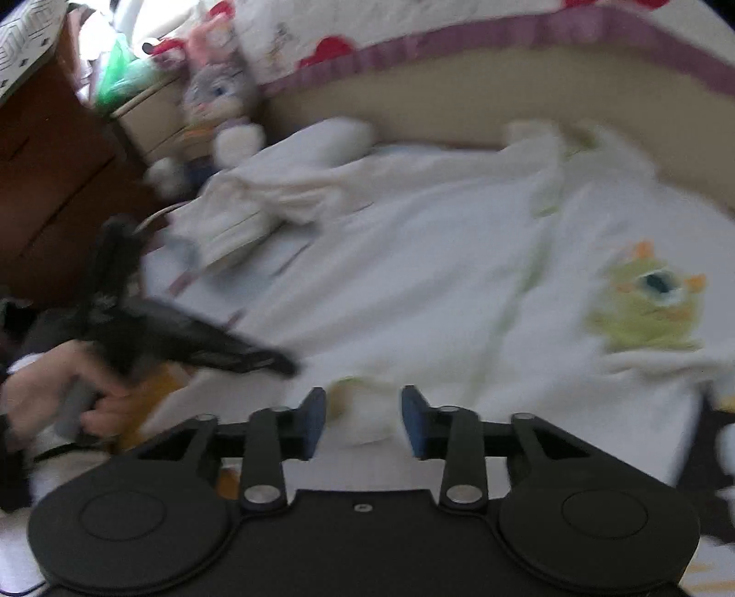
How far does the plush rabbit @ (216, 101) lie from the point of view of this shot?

0.671 metres.

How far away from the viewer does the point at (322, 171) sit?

0.451 metres.

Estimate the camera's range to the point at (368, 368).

0.282 metres.

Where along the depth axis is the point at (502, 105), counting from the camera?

0.403 metres.

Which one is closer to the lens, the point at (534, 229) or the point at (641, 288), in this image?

The point at (641, 288).

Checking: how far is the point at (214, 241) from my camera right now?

0.452 metres.

